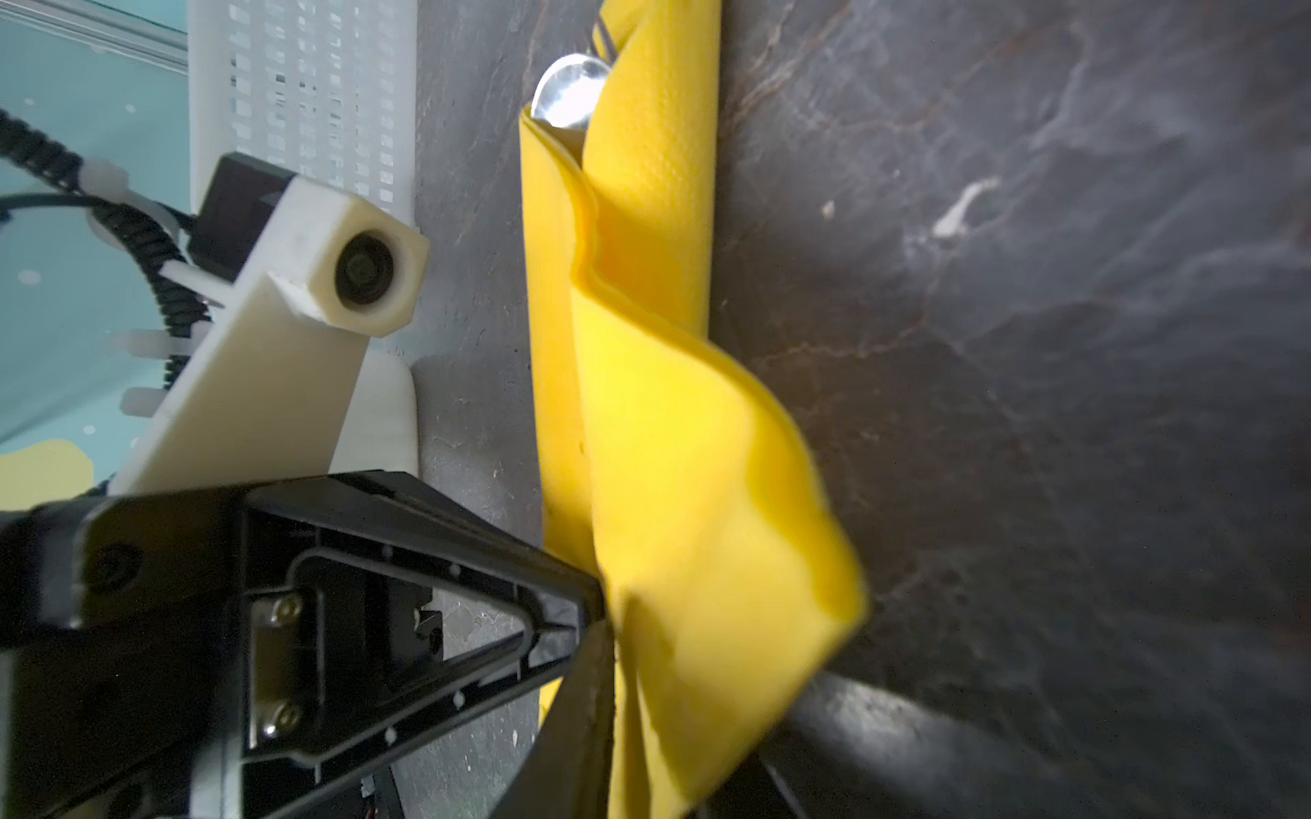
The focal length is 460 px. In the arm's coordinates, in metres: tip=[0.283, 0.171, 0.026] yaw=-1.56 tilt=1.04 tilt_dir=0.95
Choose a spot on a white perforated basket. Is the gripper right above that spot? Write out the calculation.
White perforated basket: at (302, 69)
Spot straight below the gripper: (691, 634)
Gap right in the picture ≈ -0.228 m
Gap up in the picture ≈ 0.227 m
Picture right, in the arm's axes = (cos(yaw), sin(yaw)) = (cos(-1.56), sin(-1.56)) = (0.011, -1.000)
Picture up, in the arm's axes = (-sin(yaw), cos(yaw)) = (1.000, 0.011)
Move = gap right × picture right + gap up × picture up = -0.228 × (0.011, -1.000) + 0.227 × (1.000, 0.011) = (0.224, 0.230) m
Goal = tip + move = (0.283, 0.171) + (0.224, 0.230) = (0.507, 0.401) m
Length of the move = √(0.224² + 0.230²) = 0.321 m
Lined up (within 0.02 m)? 0.321 ≥ 0.02, so no
